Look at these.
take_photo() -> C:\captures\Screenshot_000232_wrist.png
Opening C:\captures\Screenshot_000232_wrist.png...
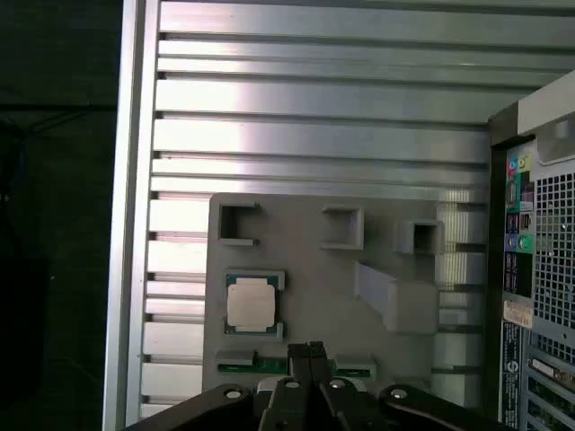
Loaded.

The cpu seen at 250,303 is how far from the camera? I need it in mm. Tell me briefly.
324 mm or so.

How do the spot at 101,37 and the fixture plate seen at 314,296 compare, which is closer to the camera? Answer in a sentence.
It's the fixture plate seen at 314,296.

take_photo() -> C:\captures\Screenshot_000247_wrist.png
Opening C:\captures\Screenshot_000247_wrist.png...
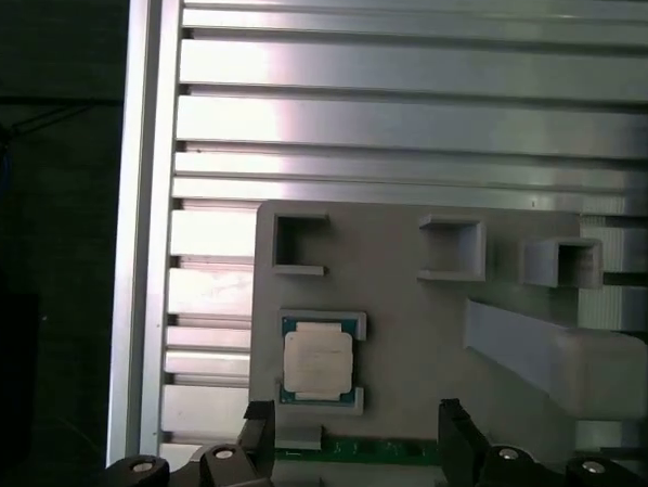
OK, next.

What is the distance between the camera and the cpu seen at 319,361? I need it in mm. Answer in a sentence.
It's roughly 269 mm from the lens.

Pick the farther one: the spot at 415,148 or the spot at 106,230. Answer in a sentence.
The spot at 106,230 is more distant.

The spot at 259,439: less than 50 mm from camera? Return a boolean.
false

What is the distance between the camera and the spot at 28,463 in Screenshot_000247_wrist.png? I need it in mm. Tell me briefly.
About 1134 mm from the camera.

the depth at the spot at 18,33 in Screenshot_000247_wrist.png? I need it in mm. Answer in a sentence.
Its depth is about 1189 mm.

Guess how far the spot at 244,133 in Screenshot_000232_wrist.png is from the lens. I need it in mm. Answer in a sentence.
That's 351 mm.

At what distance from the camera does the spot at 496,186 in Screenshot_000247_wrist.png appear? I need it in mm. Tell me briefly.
About 294 mm from the camera.

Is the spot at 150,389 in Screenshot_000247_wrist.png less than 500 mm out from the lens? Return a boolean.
true

